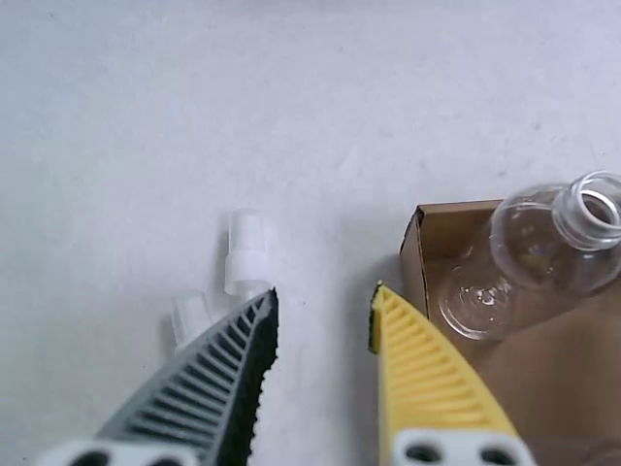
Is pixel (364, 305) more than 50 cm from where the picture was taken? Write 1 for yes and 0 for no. 0
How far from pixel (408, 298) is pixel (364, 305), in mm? It comes to 22 mm.
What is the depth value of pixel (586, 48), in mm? Close to 270 mm.
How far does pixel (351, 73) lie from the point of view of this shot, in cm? 27.2 cm.
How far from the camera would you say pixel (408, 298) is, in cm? It's 21.0 cm away.
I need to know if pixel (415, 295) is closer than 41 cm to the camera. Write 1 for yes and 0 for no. 1
